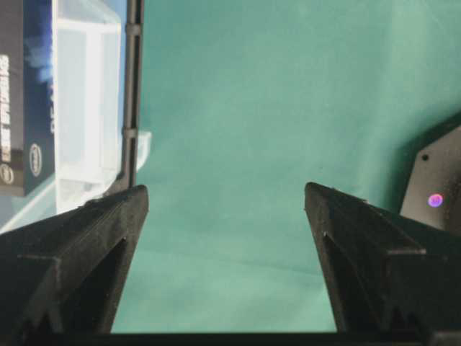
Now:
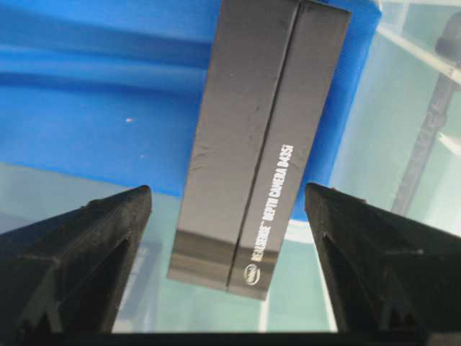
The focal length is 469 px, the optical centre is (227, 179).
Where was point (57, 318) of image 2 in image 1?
on the gripper
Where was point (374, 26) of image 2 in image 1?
out of view
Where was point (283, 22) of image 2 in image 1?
out of view
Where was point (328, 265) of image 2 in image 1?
on the gripper
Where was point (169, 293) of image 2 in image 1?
hidden
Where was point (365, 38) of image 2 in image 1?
out of view
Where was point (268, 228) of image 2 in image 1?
[7, 132]
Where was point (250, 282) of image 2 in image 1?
[6, 182]
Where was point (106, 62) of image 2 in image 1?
out of view
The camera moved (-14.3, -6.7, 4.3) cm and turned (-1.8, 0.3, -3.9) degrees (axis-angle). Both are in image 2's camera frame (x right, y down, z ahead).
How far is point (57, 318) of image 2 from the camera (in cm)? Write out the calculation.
Match in image 1: it moves with the camera, so can't triangulate
Depth ≈ 9.9 cm
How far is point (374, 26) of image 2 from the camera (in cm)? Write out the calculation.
Match in image 1: out of view, so can't triangulate
Depth ≈ 26.6 cm
